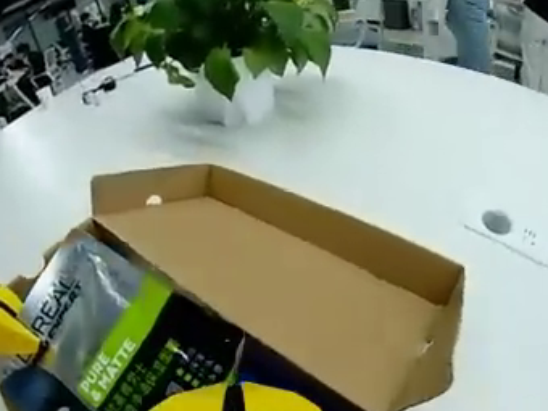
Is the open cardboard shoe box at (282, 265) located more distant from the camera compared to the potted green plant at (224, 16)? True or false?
false

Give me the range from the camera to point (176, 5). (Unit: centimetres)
~40.7 cm

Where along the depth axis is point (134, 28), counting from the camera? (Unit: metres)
~0.475 m

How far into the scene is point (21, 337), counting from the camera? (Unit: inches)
~5.4 in

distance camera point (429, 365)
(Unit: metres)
~0.155 m

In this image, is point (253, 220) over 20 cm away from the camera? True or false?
true

